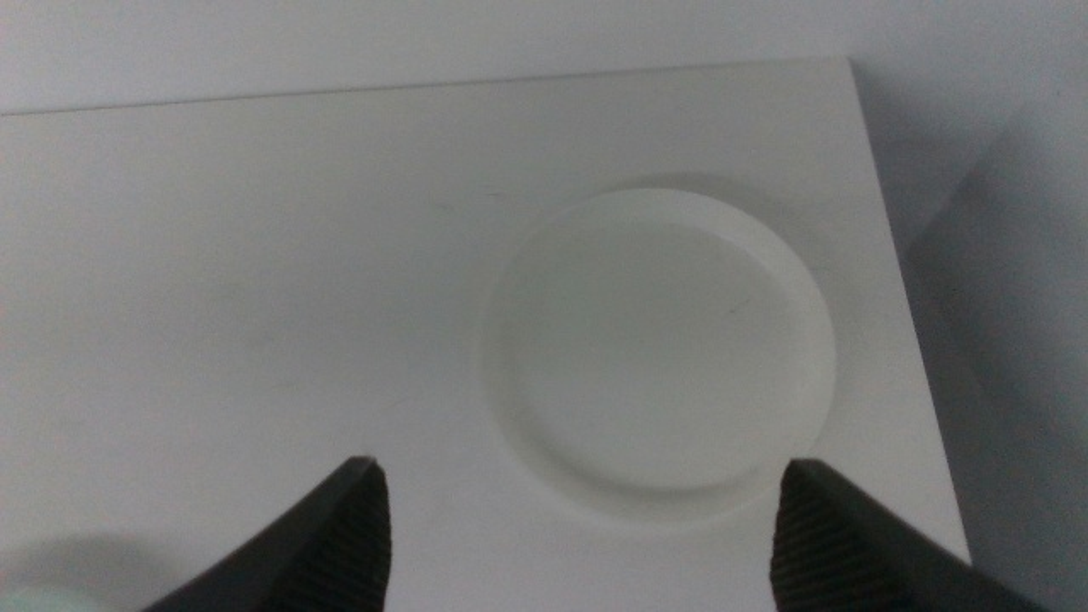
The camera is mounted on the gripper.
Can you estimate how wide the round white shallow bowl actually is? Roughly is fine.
18 cm

